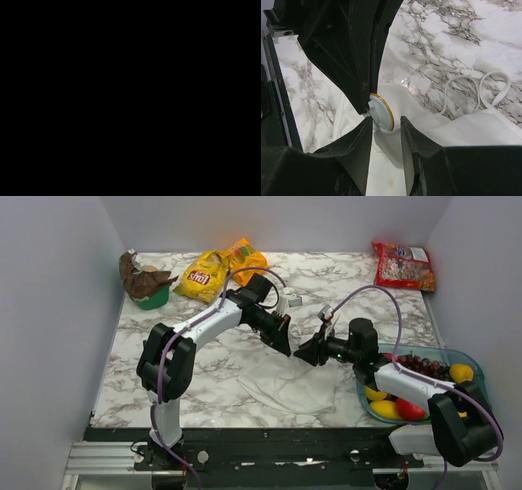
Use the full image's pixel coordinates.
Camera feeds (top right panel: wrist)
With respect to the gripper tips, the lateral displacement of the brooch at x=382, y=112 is 0.3 cm to the left.
